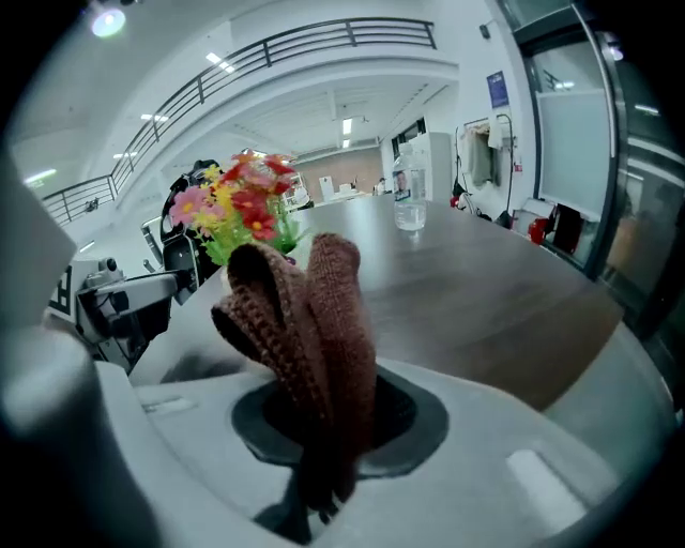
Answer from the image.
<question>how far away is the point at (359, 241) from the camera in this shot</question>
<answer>37.3 cm</answer>
